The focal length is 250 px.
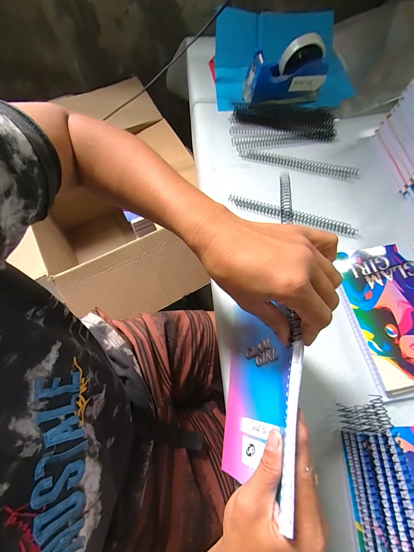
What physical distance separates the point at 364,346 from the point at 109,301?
0.480 m

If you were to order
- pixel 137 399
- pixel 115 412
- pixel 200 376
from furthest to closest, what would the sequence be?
pixel 200 376 > pixel 137 399 > pixel 115 412

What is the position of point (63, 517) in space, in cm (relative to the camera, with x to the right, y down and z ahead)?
(-10.7, 18.1, 18.9)

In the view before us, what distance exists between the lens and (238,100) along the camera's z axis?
54.2 cm

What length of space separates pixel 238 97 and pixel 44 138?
1.576 feet

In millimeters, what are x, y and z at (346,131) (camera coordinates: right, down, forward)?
(292, -303, 529)

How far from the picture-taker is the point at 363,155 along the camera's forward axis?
506mm

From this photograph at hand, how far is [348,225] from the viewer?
1.410 ft

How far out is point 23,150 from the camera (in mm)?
192

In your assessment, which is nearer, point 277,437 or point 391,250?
point 277,437

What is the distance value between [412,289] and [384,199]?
18.8cm

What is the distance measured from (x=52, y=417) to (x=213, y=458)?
0.309 m

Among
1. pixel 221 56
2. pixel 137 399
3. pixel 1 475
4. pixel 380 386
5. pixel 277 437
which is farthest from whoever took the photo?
pixel 221 56

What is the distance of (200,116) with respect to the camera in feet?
1.809

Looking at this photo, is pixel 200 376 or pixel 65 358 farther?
pixel 200 376

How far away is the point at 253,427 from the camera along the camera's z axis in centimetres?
25.6

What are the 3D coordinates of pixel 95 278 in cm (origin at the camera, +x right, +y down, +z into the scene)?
(-23.9, 0.5, 54.2)

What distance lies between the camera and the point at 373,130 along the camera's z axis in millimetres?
527

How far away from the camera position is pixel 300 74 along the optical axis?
0.508m

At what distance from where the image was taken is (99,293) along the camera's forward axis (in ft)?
1.804

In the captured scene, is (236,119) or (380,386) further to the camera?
(236,119)

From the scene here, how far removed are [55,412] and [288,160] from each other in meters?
0.519

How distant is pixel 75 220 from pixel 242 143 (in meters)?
0.642
